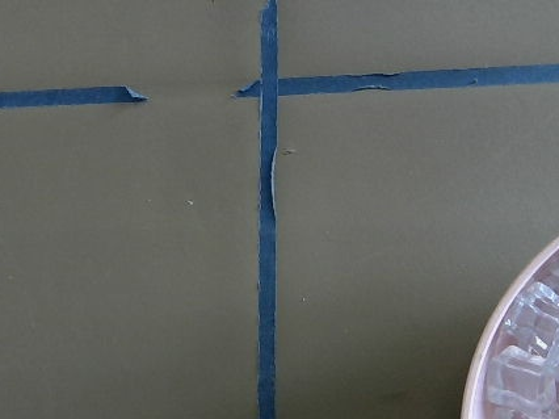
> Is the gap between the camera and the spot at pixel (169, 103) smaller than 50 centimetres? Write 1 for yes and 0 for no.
1
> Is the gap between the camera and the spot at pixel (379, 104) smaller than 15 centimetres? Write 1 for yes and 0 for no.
0
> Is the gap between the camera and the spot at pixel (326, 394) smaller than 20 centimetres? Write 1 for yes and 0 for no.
0
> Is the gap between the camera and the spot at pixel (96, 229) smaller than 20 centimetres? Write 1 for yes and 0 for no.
0
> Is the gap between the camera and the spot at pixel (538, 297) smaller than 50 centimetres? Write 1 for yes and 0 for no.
1
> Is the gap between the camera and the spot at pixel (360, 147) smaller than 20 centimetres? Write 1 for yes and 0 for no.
0
